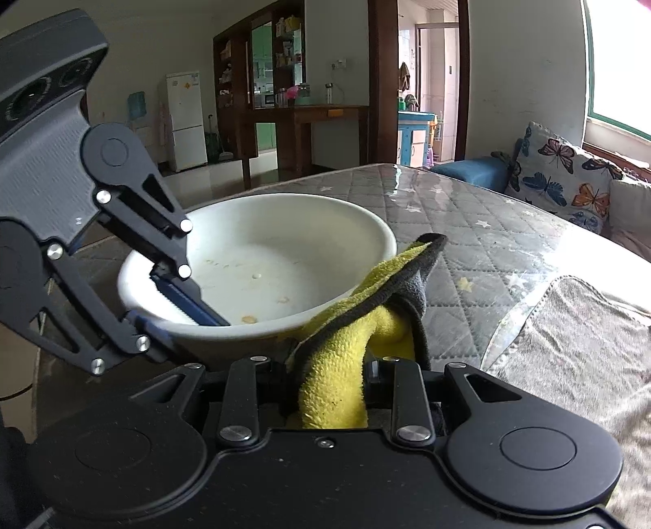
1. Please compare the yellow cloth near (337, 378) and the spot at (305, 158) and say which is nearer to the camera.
the yellow cloth near (337, 378)
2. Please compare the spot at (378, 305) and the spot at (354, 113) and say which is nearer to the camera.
the spot at (378, 305)
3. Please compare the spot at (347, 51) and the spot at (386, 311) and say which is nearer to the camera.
the spot at (386, 311)
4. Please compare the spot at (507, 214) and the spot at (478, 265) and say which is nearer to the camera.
the spot at (478, 265)
